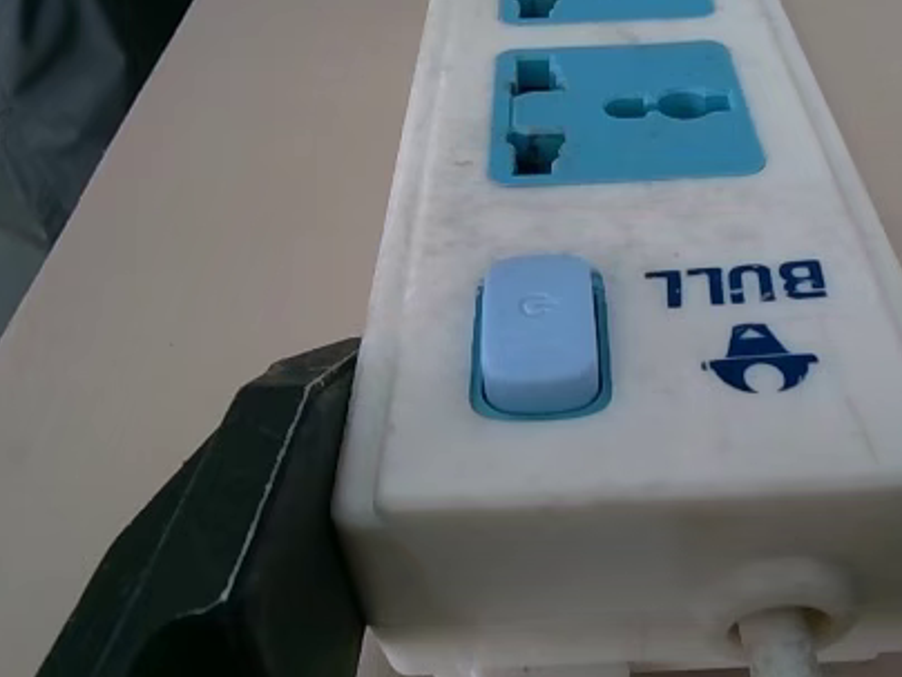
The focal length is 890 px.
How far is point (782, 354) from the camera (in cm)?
8.1
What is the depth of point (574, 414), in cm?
7.7
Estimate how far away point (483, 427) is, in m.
0.076
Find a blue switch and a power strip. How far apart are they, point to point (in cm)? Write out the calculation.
Blue switch: pixel (539, 351), depth ≈ 7.9 cm
Power strip: pixel (657, 409), depth ≈ 7.7 cm
Offset in the image plane ≈ 1.1 cm
Depth offset = 7.9 - 7.7 = 0.2 cm
Straight-line distance = √(offset in the image plane² + depth offset²) = √(1.1² + 0.2²) = 1.1 cm
